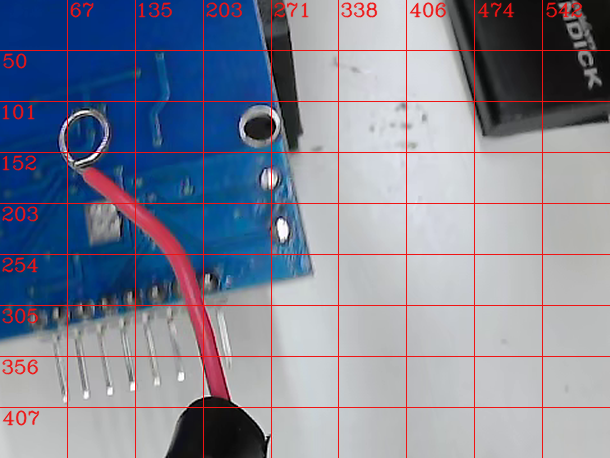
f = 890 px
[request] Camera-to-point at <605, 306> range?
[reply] 9.6 inches
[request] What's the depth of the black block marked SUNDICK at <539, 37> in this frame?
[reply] 9.9 inches
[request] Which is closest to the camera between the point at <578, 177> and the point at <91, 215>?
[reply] The point at <91, 215>
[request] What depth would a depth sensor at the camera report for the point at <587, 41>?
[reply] 9.8 inches
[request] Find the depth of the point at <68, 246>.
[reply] 6.9 inches
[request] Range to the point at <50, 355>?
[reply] 9.8 inches
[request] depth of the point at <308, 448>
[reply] 9.4 inches
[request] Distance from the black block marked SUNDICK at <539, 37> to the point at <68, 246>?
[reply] 6.0 inches
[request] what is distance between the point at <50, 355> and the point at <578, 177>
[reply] 6.5 inches
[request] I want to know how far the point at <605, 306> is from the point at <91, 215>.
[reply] 5.9 inches
